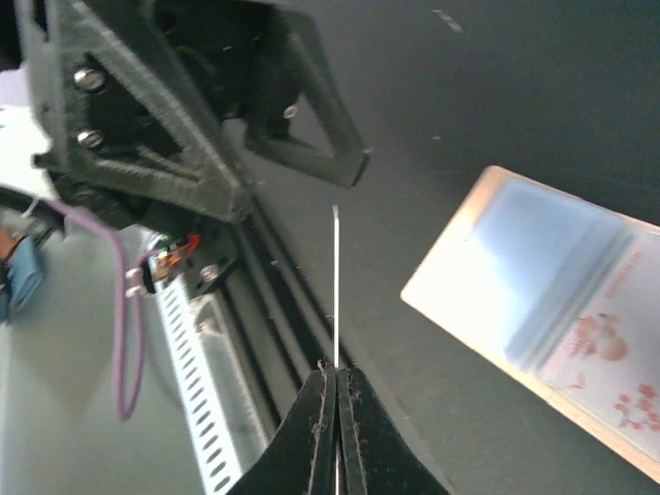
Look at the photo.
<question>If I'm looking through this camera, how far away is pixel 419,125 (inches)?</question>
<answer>It's about 12.3 in away.</answer>
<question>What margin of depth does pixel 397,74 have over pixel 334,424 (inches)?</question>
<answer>Just about 10.6 in.</answer>
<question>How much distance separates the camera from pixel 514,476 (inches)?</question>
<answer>About 7.9 in from the camera.</answer>
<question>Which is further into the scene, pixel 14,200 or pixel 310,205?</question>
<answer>I think pixel 14,200.</answer>
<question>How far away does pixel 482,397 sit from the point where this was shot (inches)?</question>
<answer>Maybe 8.7 in.</answer>
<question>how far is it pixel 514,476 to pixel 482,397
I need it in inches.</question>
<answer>My estimate is 1.6 in.</answer>
